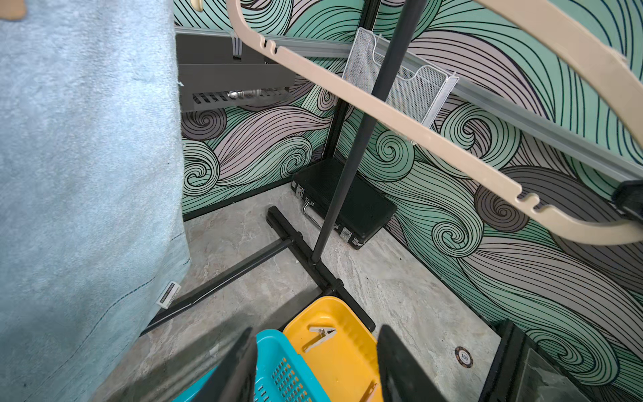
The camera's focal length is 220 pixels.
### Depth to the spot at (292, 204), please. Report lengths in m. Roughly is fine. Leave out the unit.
0.71

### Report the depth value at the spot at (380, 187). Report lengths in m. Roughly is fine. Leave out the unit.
0.78

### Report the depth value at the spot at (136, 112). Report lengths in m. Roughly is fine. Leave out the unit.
0.16

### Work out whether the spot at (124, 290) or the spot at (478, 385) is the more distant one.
spot at (478, 385)

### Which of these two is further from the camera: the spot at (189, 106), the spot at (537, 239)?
spot at (537, 239)

